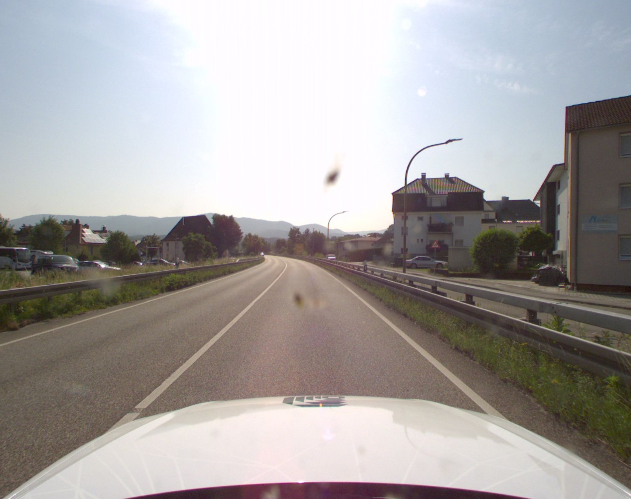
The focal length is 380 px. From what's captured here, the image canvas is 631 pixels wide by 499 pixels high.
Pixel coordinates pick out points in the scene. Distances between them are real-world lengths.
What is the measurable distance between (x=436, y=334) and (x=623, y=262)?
18621 millimetres

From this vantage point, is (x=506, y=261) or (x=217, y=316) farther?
(x=506, y=261)

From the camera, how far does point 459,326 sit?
7.20m

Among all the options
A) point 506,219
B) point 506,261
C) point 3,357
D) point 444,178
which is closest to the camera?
point 3,357

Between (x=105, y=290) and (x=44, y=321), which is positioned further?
(x=105, y=290)

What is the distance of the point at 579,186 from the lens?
2080 centimetres

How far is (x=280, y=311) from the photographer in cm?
1021

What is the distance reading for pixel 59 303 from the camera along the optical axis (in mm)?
10382

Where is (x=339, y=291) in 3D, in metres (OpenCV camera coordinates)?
(0.95, 1.71, 15.61)

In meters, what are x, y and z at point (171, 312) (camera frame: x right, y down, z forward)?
(-3.93, 1.71, 10.27)

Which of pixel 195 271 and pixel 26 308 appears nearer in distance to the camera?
pixel 26 308

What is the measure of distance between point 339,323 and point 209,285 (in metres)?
12.6

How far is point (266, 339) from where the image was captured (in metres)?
6.86

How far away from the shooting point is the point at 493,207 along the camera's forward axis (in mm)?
74071

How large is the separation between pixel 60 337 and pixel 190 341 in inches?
111

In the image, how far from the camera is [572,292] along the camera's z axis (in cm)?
1995

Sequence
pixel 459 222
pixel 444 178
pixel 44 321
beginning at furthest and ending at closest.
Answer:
pixel 444 178, pixel 459 222, pixel 44 321

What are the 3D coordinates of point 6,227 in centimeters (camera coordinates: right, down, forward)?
(-4614, -316, 5595)

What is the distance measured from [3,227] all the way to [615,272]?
7167 centimetres

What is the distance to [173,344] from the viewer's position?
6.60 meters

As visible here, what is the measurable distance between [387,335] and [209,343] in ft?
10.6

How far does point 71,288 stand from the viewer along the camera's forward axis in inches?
412

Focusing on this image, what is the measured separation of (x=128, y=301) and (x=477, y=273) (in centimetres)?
2826
